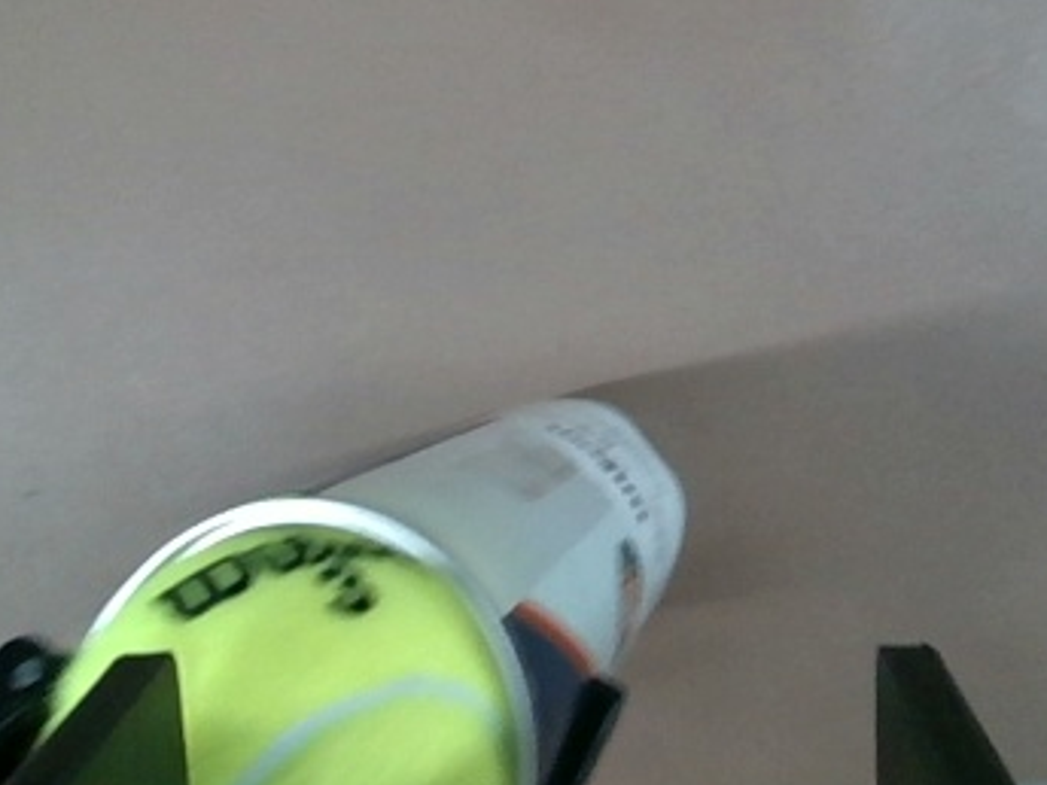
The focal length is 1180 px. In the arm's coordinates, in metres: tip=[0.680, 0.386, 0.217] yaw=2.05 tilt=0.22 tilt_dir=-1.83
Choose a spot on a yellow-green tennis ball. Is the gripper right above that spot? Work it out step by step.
Yellow-green tennis ball: at (345, 713)
Where the gripper would land: (561, 621)
Error right in the picture ≈ -0.022 m
Error up in the picture ≈ -0.003 m
Picture right, in the arm's axes = (cos(yaw), sin(yaw)) = (cos(2.05), sin(2.05)) = (-0.461, 0.887)
Picture up, in the arm's axes = (-sin(yaw), cos(yaw)) = (-0.887, -0.461)
Move = error right × picture right + error up × picture up = -0.022 × (-0.461, 0.887) + (-0.003) × (-0.887, -0.461) = (0.013, -0.018) m
Goal = tip + move = (0.680, 0.386) + (0.013, -0.018) = (0.693, 0.368) m
Length of the move = √(0.013² + (-0.018)²) = 0.022 m
Lined up (within 0.02 m)? 0.022 ≥ 0.02, so no
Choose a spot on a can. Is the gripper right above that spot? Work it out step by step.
Can: at (549, 509)
Where the gripper would land: (561, 621)
Error right in the picture ≈ -0.011 m
Error up in the picture ≈ 0.009 m
Picture right, in the arm's axes = (cos(yaw), sin(yaw)) = (cos(2.05), sin(2.05)) = (-0.461, 0.887)
Picture up, in the arm's axes = (-sin(yaw), cos(yaw)) = (-0.887, -0.461)
Move = error right × picture right + error up × picture up = -0.011 × (-0.461, 0.887) + 0.009 × (-0.887, -0.461) = (-0.003, -0.014) m
Goal = tip + move = (0.680, 0.386) + (-0.003, -0.014) = (0.677, 0.372) m
Length of the move = √((-0.003)² + (-0.014)²) = 0.014 m
Lined up (within 0.02 m)? 0.014 < 0.02, so yes
